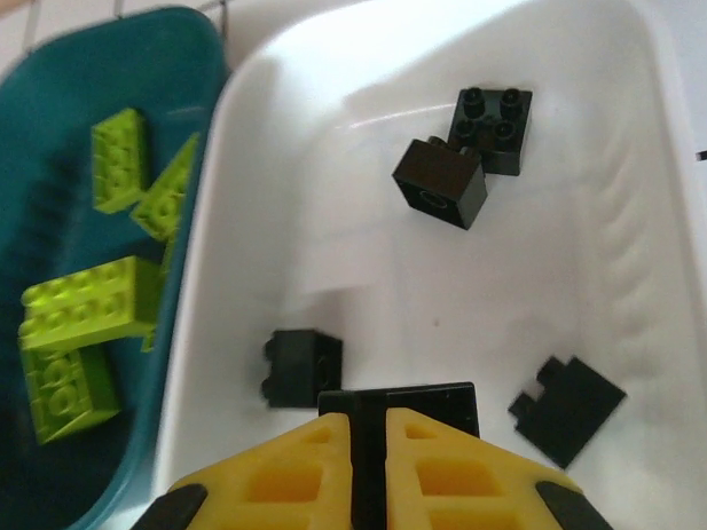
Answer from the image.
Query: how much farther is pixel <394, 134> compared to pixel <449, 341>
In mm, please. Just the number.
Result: 39
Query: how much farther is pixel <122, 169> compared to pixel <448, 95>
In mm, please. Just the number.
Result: 57
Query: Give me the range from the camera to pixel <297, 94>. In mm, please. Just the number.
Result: 213
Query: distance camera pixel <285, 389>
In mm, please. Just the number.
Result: 176
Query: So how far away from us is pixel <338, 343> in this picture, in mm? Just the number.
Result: 202
